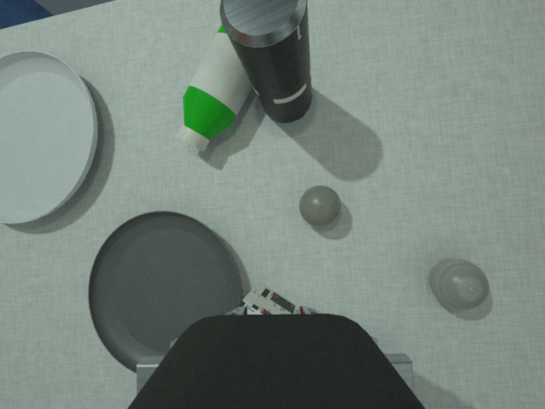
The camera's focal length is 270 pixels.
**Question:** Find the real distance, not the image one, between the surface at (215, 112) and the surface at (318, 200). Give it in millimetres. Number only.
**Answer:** 127

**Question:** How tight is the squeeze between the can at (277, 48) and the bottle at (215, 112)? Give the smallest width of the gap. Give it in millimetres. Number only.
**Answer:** 6

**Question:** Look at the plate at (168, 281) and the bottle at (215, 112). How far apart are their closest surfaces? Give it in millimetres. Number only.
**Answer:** 68

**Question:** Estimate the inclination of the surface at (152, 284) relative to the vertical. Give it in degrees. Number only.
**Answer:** 90

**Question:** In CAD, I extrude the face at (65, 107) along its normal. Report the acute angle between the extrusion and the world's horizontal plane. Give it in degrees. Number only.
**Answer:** 90

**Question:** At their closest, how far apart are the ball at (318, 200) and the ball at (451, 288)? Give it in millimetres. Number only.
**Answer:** 93

